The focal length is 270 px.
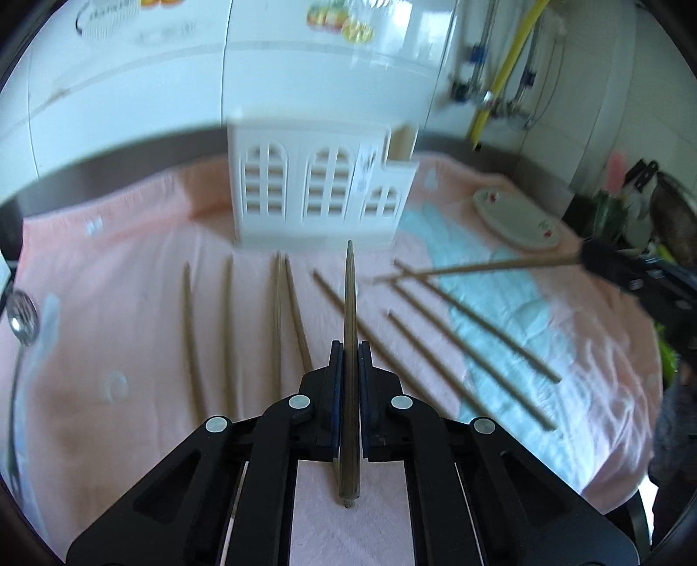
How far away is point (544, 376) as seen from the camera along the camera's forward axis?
0.718 feet

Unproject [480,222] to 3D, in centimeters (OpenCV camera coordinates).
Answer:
(22.4, -10.2, 42.0)

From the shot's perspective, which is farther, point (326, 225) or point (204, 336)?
point (326, 225)

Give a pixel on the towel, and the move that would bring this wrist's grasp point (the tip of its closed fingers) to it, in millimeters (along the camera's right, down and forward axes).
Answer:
[131, 331], offset (-198, 11, 48)

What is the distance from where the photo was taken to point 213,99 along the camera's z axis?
25.3cm

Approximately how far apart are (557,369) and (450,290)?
0.164 meters

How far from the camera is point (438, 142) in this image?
16.01 inches

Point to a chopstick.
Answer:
(350, 296)

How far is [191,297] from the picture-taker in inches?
8.69

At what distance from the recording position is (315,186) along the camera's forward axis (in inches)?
9.33

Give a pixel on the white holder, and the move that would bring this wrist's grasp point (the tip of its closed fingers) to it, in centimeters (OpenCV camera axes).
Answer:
(323,192), offset (-2.7, -11.9, 11.3)

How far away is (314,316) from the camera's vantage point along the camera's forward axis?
234 millimetres

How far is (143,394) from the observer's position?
14.6 centimetres

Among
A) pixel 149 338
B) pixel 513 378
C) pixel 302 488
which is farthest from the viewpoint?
pixel 513 378

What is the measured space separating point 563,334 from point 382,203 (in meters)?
0.289

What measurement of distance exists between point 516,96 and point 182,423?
2.247ft

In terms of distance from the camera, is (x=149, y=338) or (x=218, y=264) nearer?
(x=149, y=338)

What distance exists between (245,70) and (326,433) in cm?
37.9

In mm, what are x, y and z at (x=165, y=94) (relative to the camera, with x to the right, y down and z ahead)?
(-236, -237, 214)

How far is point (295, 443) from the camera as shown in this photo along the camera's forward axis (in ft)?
0.213
